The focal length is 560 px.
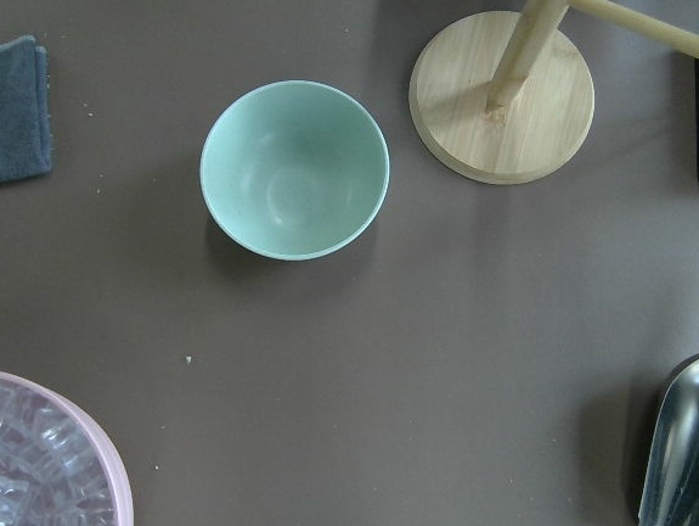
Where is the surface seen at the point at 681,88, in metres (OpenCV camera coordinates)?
(0.277, -0.146, 0.474)

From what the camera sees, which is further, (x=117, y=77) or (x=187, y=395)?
(x=117, y=77)

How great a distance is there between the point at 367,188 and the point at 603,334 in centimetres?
21.2

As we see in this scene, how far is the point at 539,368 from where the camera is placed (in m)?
0.425

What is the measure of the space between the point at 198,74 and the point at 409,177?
7.83 inches

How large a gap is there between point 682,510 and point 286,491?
0.910 ft

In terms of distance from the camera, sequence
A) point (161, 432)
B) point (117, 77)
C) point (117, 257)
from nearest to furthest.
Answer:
point (161, 432) → point (117, 257) → point (117, 77)

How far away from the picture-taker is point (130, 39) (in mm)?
486

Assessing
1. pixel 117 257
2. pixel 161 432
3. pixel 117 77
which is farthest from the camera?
pixel 117 77

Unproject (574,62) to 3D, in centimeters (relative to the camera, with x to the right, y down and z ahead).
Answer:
(18.5, -16.4, 46.7)

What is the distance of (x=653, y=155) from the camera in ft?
1.514

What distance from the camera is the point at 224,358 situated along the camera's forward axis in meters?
0.427

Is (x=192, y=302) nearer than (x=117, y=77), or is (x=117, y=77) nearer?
(x=192, y=302)

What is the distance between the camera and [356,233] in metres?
0.388

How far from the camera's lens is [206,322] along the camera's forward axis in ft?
1.421

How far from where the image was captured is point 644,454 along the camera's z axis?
412 millimetres

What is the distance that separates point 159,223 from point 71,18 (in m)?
0.207

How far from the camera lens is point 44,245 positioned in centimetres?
44.7

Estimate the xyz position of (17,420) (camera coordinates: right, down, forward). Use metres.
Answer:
(-0.208, 0.099, 0.348)

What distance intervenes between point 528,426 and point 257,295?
22.7 cm

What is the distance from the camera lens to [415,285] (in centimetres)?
43.9

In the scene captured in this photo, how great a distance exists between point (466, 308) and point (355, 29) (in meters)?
0.256

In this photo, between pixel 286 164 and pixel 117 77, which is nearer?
pixel 286 164
